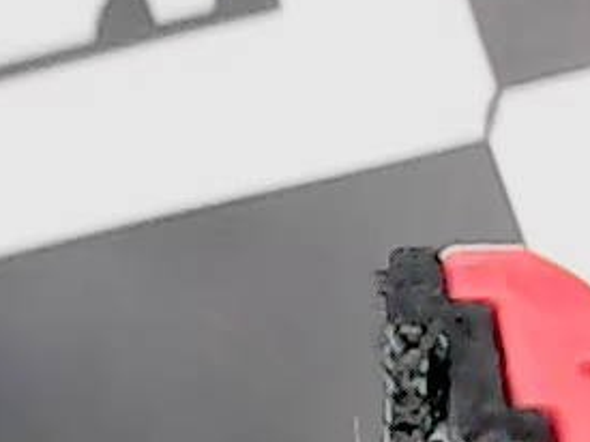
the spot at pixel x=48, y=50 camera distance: 24 cm
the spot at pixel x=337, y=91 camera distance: 24 cm
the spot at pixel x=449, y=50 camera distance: 23 cm
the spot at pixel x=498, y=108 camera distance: 24 cm
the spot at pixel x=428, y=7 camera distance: 23 cm
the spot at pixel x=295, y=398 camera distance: 27 cm
